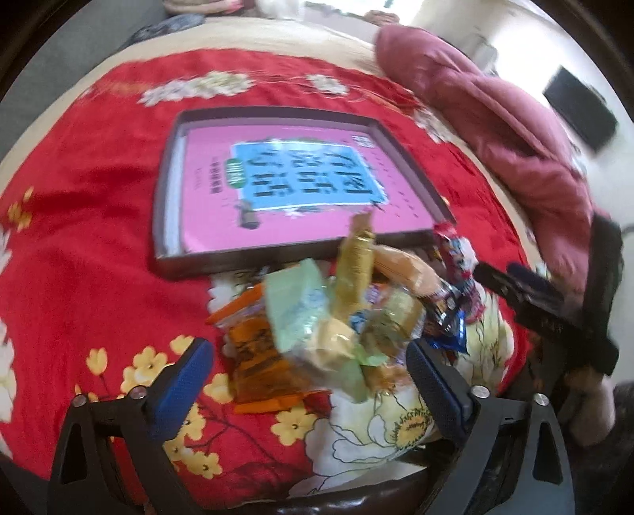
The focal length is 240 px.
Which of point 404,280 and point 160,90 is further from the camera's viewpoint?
point 160,90

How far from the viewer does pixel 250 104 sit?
0.31 meters

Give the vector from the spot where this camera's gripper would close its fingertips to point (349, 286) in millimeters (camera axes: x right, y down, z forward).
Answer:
(25, -25, 31)

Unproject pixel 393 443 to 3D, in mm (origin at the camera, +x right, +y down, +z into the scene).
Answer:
(65, 136, 152)

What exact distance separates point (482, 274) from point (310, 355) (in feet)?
0.51

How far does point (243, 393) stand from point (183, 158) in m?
0.24

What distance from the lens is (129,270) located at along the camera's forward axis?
0.15 m

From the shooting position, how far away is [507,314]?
0.856ft

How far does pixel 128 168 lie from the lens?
0.19 m

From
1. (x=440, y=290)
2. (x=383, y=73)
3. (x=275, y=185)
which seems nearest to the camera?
(x=440, y=290)

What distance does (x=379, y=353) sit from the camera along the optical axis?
0.517ft

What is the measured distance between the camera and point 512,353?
0.23 meters

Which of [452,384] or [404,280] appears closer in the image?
[452,384]

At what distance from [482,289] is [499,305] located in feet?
0.21

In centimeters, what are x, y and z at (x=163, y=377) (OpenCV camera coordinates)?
(-5.6, 4.0, 7.4)

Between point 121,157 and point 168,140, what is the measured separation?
0.07m

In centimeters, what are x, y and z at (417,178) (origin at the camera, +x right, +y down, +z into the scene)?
(14.3, -12.6, 29.4)

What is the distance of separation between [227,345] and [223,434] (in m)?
0.06

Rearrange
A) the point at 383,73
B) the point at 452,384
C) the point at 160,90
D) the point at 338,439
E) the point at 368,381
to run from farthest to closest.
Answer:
the point at 383,73
the point at 160,90
the point at 368,381
the point at 338,439
the point at 452,384

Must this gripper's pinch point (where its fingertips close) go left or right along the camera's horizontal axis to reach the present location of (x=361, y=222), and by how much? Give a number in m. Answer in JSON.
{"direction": "right", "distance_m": 0.034}

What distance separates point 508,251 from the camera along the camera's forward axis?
33.0cm

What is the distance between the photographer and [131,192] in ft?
0.61

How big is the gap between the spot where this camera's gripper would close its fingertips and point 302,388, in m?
0.04

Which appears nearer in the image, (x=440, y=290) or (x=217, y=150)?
(x=440, y=290)

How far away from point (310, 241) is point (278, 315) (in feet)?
0.26

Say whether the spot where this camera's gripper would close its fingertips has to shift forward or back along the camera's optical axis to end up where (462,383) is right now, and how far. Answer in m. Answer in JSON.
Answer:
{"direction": "back", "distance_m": 0.060}

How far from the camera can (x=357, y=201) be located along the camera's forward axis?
26.1 centimetres
